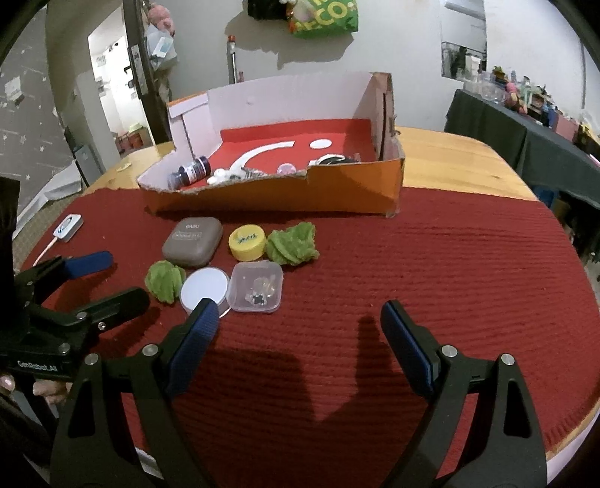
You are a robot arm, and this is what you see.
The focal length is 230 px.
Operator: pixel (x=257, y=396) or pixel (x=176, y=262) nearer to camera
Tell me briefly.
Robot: Going with pixel (x=257, y=396).
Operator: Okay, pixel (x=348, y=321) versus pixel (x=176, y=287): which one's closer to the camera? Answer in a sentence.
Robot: Pixel (x=348, y=321) is nearer.
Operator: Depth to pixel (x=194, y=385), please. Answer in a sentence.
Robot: The camera is 10.8 cm from pixel (x=194, y=385).
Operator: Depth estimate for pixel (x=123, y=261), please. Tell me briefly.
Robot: About 18.6 cm.
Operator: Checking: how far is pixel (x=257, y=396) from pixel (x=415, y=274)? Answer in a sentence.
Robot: They're about 12.5 cm apart.
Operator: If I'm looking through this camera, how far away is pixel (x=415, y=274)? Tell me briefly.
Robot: Roughly 14.2 cm.
